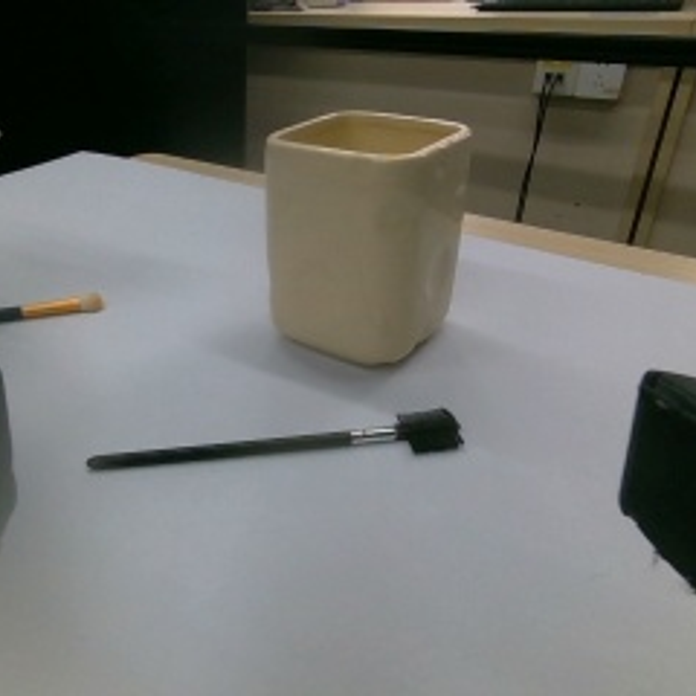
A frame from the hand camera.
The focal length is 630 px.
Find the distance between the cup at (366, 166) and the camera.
The camera is 26.9 cm from the cup at (366, 166).
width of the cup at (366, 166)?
Around 9.6 cm, I'd say.
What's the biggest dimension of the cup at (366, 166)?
Looks like 13.9 cm.
